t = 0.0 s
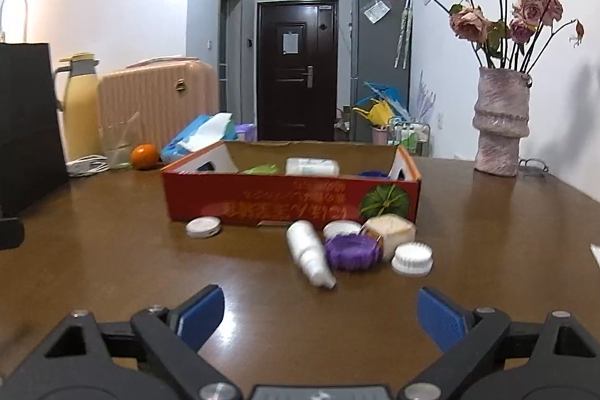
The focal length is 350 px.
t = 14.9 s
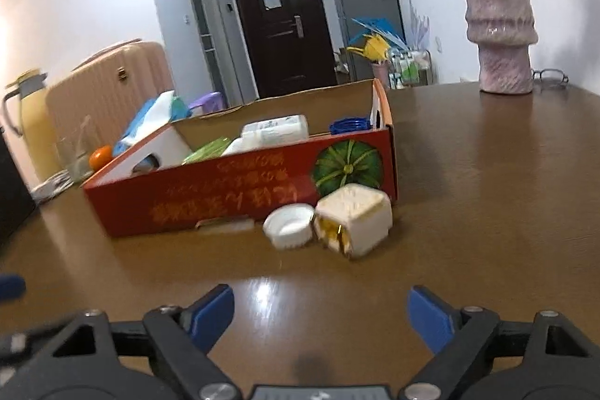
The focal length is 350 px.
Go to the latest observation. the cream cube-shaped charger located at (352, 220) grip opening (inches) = 2.2
